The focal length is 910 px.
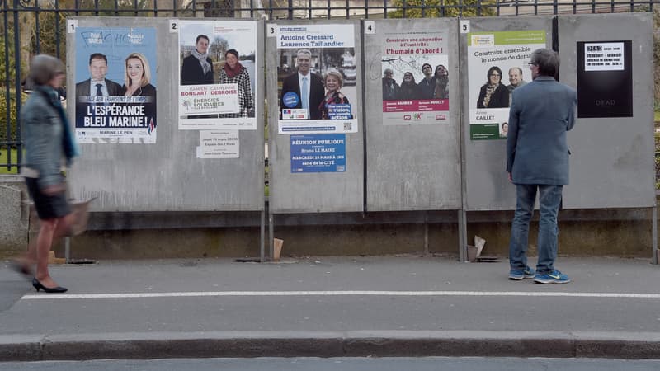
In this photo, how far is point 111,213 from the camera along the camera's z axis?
27.2 ft

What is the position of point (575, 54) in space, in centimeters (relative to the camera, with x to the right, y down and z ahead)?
(218, -117, 809)

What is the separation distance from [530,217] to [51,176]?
3790 millimetres

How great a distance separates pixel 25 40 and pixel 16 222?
14.5 metres

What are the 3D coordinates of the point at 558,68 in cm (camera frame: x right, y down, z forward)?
(185, -95, 737)

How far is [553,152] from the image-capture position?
724 centimetres

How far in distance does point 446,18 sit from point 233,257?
2909 mm

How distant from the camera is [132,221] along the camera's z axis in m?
8.31

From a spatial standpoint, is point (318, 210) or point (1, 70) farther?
point (1, 70)

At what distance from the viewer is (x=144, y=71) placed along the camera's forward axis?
795 cm

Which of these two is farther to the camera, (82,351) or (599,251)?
(599,251)

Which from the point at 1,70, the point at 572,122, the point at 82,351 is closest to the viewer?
the point at 82,351

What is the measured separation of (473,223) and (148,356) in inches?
156

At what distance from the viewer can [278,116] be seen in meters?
8.03

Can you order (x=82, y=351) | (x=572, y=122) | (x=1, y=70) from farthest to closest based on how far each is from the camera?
1. (x=1, y=70)
2. (x=572, y=122)
3. (x=82, y=351)

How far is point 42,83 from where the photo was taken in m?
6.62

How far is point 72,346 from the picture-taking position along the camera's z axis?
5.48 m

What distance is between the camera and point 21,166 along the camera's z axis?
833 centimetres

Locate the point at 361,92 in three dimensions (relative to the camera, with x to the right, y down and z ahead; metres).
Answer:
(0.28, -0.82, 8.09)

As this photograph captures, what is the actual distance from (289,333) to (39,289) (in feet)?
7.69

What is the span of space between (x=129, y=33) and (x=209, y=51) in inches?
27.7

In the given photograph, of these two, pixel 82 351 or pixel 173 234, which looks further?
pixel 173 234

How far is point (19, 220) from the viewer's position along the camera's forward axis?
26.9 ft
